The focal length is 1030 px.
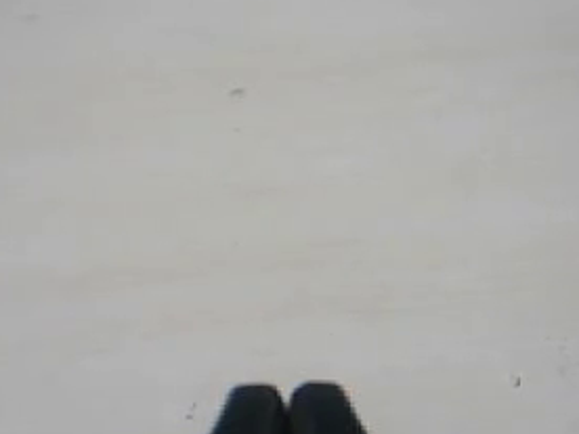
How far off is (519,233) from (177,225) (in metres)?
0.146

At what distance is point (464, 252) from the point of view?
16.54 inches

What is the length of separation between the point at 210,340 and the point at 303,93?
187mm

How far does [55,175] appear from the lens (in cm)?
48.9

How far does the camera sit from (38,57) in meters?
0.587

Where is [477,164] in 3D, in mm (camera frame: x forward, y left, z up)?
(470, -85, 24)

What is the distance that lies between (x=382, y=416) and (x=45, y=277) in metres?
0.158

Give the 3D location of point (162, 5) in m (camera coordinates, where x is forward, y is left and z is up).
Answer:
(0.630, 0.078, 0.130)

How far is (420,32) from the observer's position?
22.83 inches

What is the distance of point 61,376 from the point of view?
381mm

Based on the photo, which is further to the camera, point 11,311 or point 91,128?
point 91,128

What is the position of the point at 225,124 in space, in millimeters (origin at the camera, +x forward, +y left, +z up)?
(516, 32, 46)

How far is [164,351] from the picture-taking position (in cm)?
38.8

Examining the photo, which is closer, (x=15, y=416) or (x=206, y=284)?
(x=15, y=416)

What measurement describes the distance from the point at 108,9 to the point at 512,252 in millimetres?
328

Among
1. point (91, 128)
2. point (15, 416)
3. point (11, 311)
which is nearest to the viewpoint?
point (15, 416)

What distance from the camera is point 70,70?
57.2 cm

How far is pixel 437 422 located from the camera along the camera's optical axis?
0.350 meters

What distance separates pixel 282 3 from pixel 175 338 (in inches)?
11.44

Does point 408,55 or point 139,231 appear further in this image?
point 408,55

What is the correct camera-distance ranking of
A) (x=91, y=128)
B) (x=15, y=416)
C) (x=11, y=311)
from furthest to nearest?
(x=91, y=128)
(x=11, y=311)
(x=15, y=416)

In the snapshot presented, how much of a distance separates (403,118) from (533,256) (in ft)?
0.394

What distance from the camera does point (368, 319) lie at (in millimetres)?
393
